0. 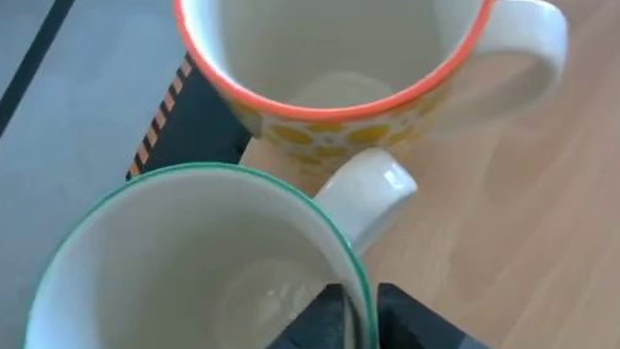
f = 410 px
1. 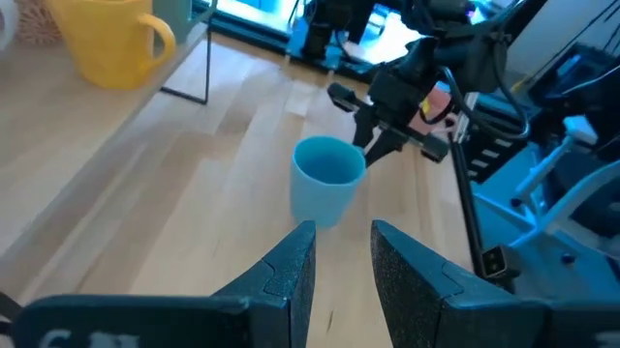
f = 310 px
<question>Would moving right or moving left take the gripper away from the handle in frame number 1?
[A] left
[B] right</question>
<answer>[B]</answer>
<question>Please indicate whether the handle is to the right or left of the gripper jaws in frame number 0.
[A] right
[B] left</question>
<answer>[A]</answer>
